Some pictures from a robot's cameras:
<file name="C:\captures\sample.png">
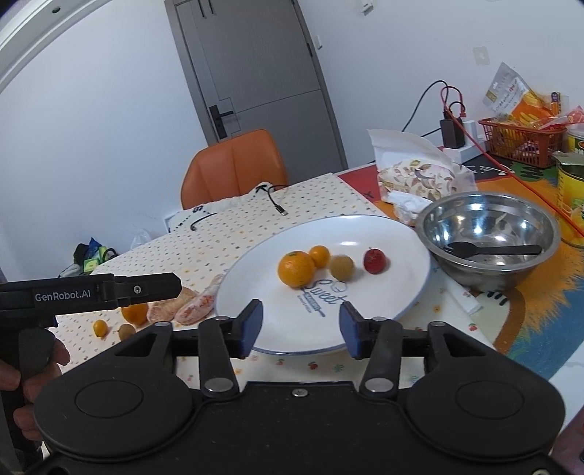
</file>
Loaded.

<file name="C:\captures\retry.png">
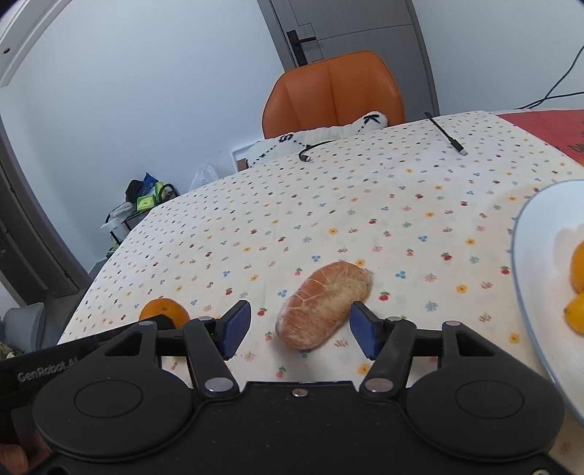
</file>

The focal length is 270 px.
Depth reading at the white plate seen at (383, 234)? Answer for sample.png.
Close to 0.287 m.
